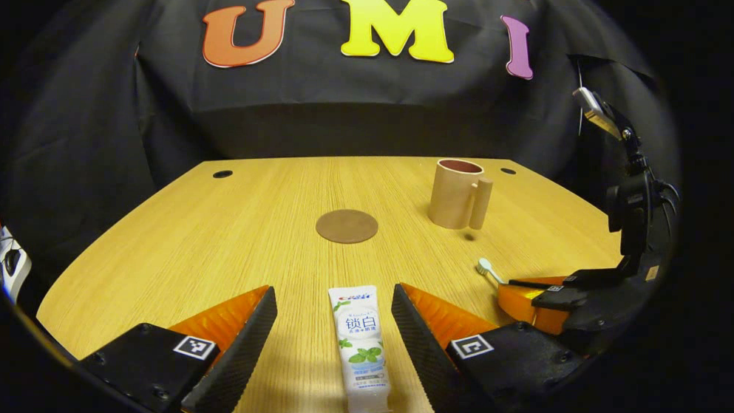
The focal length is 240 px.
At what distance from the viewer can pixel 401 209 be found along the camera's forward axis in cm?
39.0

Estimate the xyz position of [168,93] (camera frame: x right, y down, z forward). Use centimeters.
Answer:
(-55.3, -36.3, 41.6)

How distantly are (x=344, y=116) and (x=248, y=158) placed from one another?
1.019ft

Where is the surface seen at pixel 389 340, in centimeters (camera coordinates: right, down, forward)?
(2.3, 13.0, 17.2)

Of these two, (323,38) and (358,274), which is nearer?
(358,274)

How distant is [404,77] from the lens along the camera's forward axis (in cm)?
57.0

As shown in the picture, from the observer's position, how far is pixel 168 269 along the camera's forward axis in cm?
19.8

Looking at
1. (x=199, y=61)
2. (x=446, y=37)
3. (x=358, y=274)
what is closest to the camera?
(x=358, y=274)

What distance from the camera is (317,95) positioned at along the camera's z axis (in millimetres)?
558

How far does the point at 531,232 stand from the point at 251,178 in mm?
582

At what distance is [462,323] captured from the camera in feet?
0.325

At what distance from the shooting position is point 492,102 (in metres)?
0.628

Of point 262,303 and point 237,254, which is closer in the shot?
point 262,303

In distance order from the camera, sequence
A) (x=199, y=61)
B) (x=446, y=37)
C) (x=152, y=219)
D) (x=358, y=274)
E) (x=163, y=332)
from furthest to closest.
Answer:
(x=446, y=37) > (x=199, y=61) > (x=152, y=219) > (x=358, y=274) > (x=163, y=332)

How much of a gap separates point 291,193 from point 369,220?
17.4 cm

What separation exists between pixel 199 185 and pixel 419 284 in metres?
0.496

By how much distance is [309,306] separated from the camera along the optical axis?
7.81 inches

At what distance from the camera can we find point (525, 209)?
1.347 ft

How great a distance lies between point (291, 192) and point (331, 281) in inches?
10.13

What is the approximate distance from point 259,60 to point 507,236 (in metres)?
0.731

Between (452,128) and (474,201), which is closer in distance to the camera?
(474,201)

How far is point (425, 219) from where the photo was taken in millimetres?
361

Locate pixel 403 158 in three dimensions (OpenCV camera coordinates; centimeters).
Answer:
(10.9, -15.9, 67.8)
